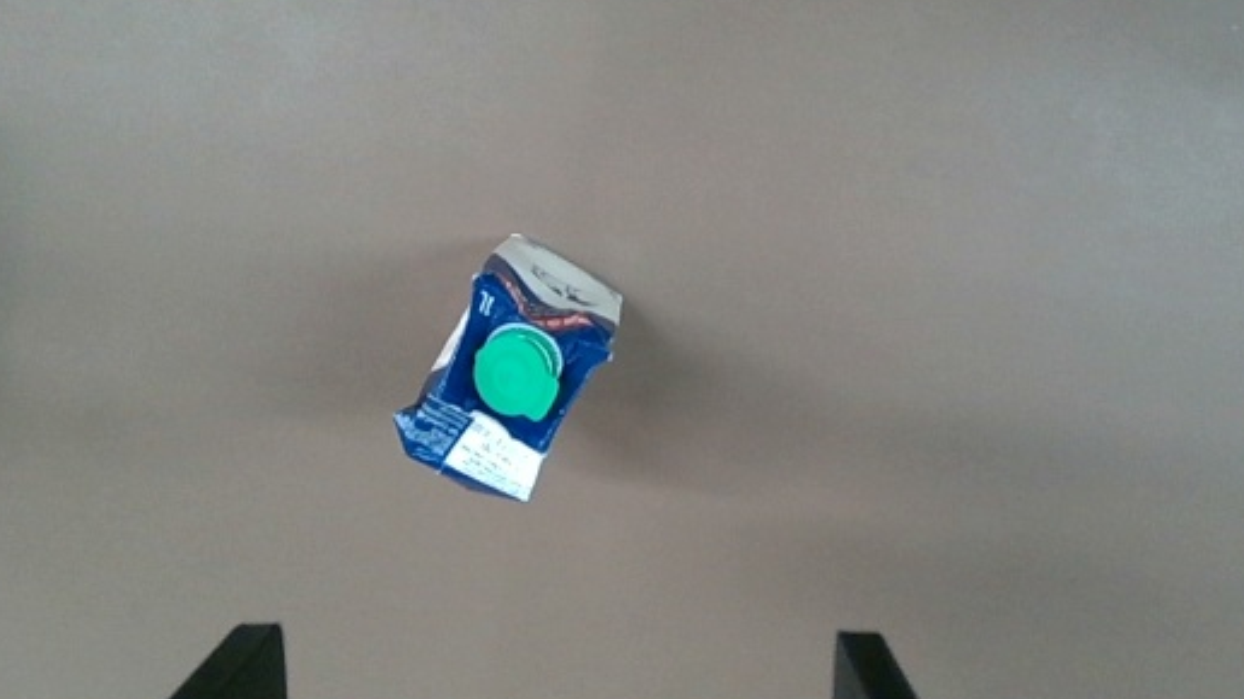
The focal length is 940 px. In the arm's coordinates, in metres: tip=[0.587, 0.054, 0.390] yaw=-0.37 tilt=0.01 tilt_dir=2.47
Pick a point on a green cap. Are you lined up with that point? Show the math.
Green cap: at (519, 357)
Spot straight below the gripper: (614, 342)
Error right in the image ≈ -0.031 m
Error up in the image ≈ 0.022 m
Image right, in the arm's axes = (cos(yaw), sin(yaw)) = (cos(-0.37), sin(-0.37)) = (0.932, -0.362)
Image up, in the arm's axes = (-sin(yaw), cos(yaw)) = (0.362, 0.932)
Move = error right · image right + error up · image up = -0.031 · (0.932, -0.362) + 0.022 · (0.362, 0.932) = (-0.021, 0.032) m
Target = tip + move = (0.587, 0.054) + (-0.021, 0.032) = (0.566, 0.086) m
Length of the move = √((-0.021)² + 0.032²) = 0.038 m
Lined up (within 0.02 m)? 0.038 ≥ 0.02, so no
